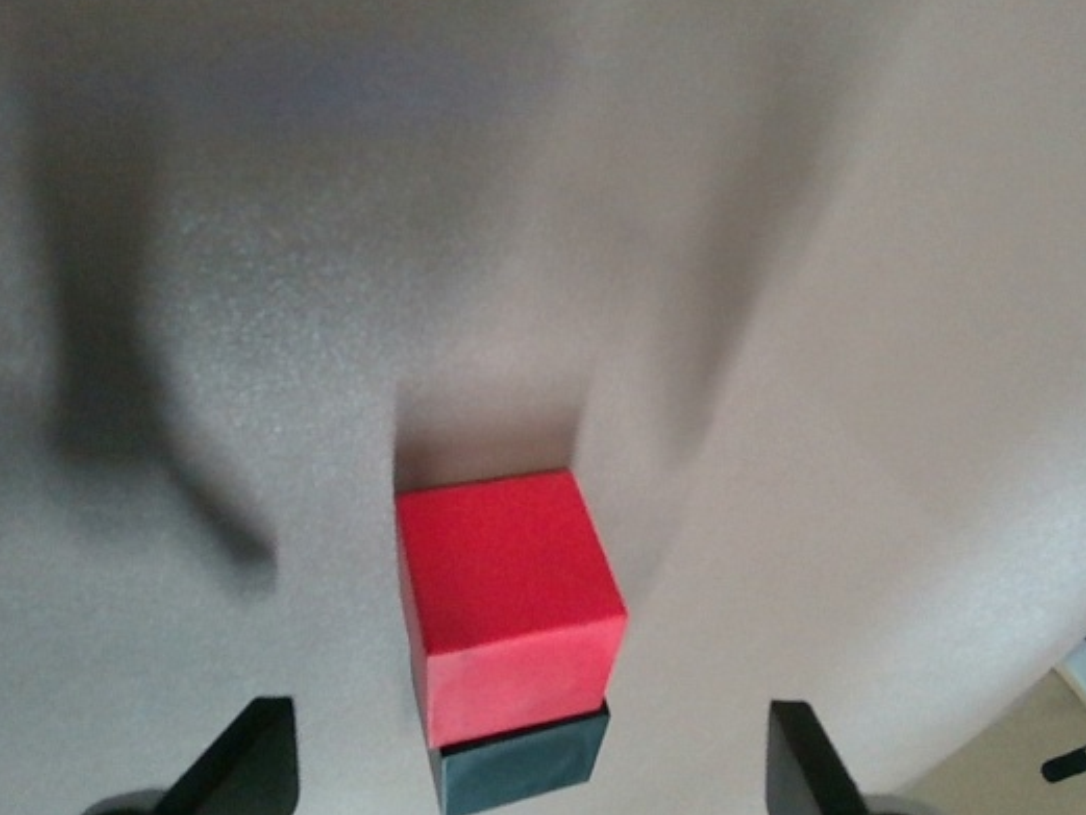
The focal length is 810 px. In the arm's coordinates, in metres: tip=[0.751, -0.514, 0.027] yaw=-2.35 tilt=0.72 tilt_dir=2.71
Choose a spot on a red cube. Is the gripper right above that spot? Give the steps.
Red cube: pixel (511, 597)
Spot straight below the gripper: (535, 754)
Offset right in the picture ~ 0.000 m
Offset up in the picture ~ 0.049 m
Picture right, in the arm's axes = (cos(yaw), sin(yaw)) = (cos(-2.35), sin(-2.35)) = (-0.703, -0.711)
Picture up, in the arm's axes = (-sin(yaw), cos(yaw)) = (0.711, -0.703)
Move = offset right * picture right + offset up * picture up = 0.000 * (-0.703, -0.711) + 0.049 * (0.711, -0.703) = (0.035, -0.034) m
New position = tip + move = (0.751, -0.514) + (0.035, -0.034) = (0.786, -0.548) m
Length of the move = sqrt(0.035**2 + (-0.034)**2) = 0.049 m
Lined up (within 0.02 m)? 0.049 >= 0.02, so no
